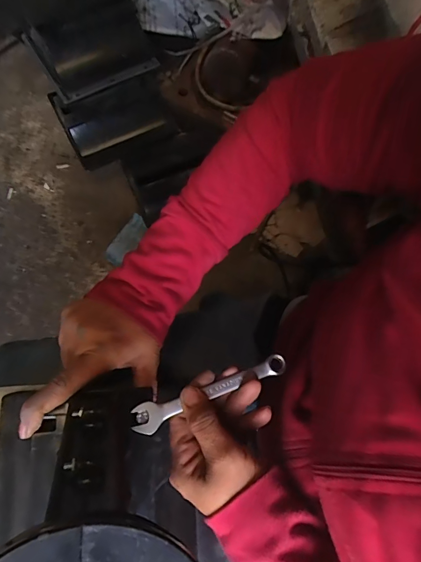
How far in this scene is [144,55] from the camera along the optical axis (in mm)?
890

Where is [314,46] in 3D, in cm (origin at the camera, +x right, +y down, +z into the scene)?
(19.7, -44.6, 70.5)

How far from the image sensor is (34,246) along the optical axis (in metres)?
0.887

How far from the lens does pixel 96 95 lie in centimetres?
84.5

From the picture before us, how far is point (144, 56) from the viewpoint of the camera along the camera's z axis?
0.890 meters

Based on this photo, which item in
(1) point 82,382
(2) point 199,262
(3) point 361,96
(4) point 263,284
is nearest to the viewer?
(3) point 361,96

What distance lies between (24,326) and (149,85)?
630 millimetres

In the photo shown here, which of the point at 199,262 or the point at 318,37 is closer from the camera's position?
the point at 199,262

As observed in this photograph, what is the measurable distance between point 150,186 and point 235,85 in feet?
1.177

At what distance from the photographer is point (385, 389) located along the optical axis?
20.5 centimetres

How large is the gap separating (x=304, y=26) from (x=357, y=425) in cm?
77.6

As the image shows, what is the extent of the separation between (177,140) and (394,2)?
0.539m

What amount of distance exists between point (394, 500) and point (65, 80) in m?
0.947

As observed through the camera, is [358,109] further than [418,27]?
No

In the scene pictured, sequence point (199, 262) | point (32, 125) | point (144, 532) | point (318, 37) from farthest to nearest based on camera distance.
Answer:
1. point (32, 125)
2. point (318, 37)
3. point (199, 262)
4. point (144, 532)

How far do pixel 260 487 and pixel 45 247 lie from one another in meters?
0.798

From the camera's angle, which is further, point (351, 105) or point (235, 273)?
point (235, 273)

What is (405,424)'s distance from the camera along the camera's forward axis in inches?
7.64

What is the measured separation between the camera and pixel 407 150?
0.711ft

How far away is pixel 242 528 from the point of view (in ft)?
0.787

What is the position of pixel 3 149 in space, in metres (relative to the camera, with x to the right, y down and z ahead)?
(-0.541, -0.343, 0.965)

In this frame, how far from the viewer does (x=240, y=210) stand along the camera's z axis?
340 mm

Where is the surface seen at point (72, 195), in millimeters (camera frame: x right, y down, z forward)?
(-344, -214, 922)
